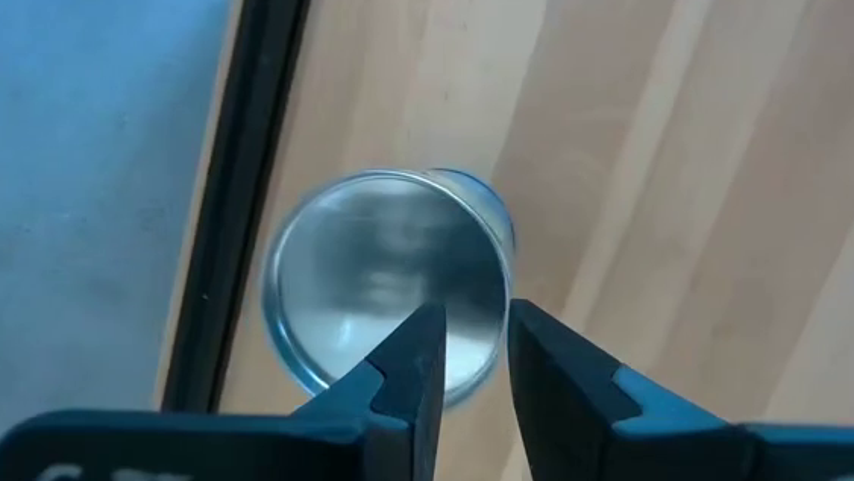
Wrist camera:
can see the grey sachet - no
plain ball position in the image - no plain ball in view
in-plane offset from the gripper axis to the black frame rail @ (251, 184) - left: 91 mm / up: 1 mm
